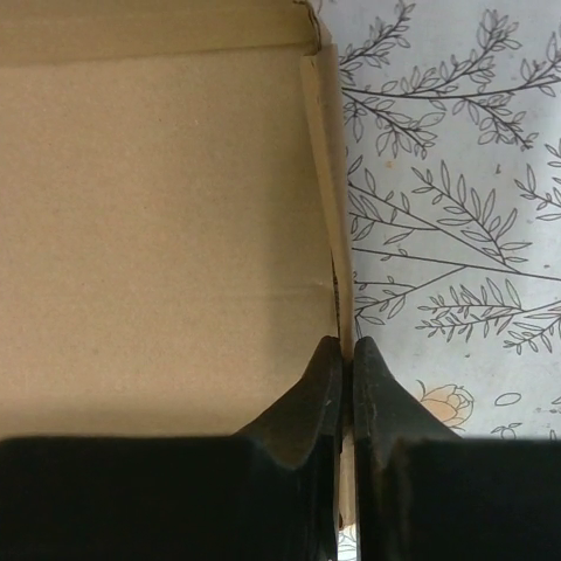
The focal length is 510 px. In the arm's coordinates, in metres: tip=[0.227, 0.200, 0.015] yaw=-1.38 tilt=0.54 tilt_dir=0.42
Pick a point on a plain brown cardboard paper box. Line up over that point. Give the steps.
Plain brown cardboard paper box: at (97, 145)
Spot straight below the gripper: (353, 333)
Offset right in the picture ≈ -0.073 m
Offset up in the picture ≈ 0.057 m
Picture right, in the arm's axes = (cos(yaw), sin(yaw)) = (cos(-1.38), sin(-1.38)) = (0.190, -0.982)
Picture up, in the arm's axes = (-sin(yaw), cos(yaw)) = (0.982, 0.190)
Move = offset right * picture right + offset up * picture up = -0.073 * (0.190, -0.982) + 0.057 * (0.982, 0.190) = (0.042, 0.083) m
Goal = tip + move = (0.227, 0.200) + (0.042, 0.083) = (0.269, 0.283) m
Length of the move = sqrt(0.042^2 + 0.083^2) = 0.093 m
Lined up before moving (within 0.02 m)? 0.093 >= 0.02, so no
